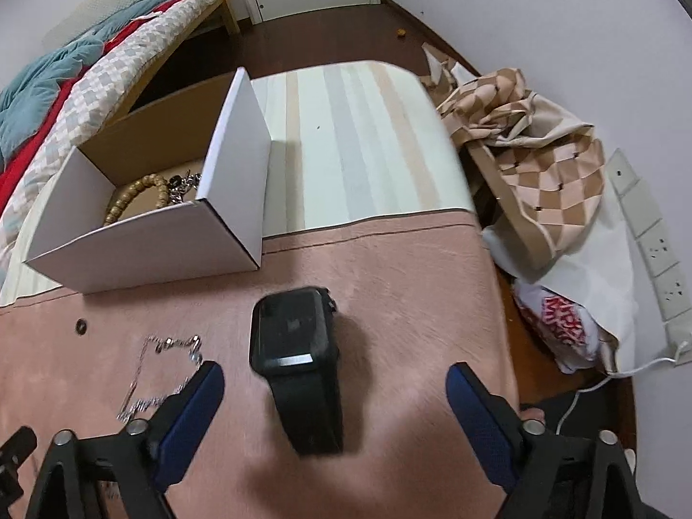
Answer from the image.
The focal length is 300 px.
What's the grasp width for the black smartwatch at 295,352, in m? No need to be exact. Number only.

0.03

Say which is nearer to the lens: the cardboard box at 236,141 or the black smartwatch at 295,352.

black smartwatch

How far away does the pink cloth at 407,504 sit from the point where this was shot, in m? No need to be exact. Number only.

0.11

